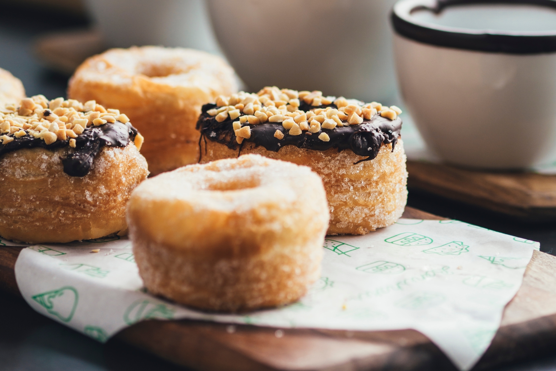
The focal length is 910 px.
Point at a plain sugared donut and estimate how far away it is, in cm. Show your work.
Position in the image: (230, 233)
Edges: (132, 239), (327, 225)
Apparent size = √((327 − 132)² + (239 − 225)²) = 196 px
True size ≈ 7.3 cm
Distance from the camera = focal length × true size / apparent size = 910 × 7.3 / 196 = 33.9 cm
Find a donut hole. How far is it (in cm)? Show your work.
Position in the image: (232, 183)
Edges: (203, 187), (260, 182)
Apparent size = √((260 − 203)² + (187 − 182)²) = 57 px
True size ≈ 2.3 cm
Distance from the camera = focal length × true size / apparent size = 910 × 2.3 / 57 = 36.7 cm
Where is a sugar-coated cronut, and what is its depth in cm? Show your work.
Position in the image: (319, 147)
Edges: (205, 105), (406, 183)
Apparent size = √((406 − 205)² + (183 − 105)²) = 216 px
True size ≈ 9.6 cm
Distance from the camera = focal length × true size / apparent size = 910 × 9.6 / 216 = 40.4 cm
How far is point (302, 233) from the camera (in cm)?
34.1
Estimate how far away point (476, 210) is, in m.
0.458
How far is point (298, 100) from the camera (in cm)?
44.0
